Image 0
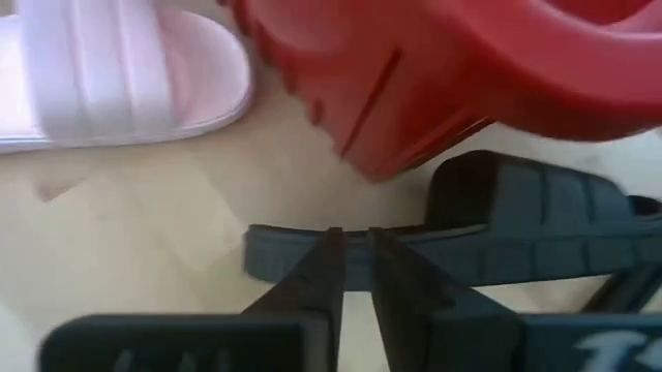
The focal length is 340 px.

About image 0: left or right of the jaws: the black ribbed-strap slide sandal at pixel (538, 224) Right.
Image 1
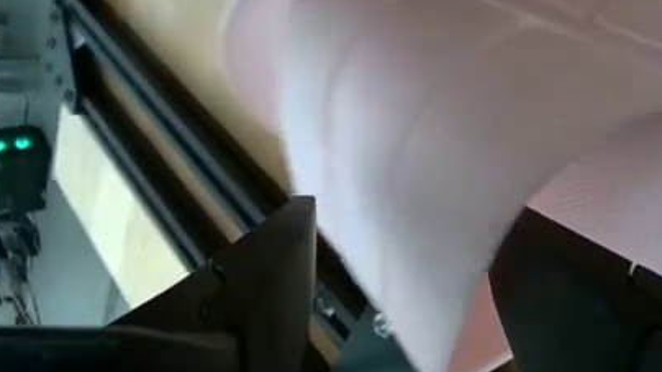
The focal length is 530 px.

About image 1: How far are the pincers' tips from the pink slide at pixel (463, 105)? 1.2 inches.
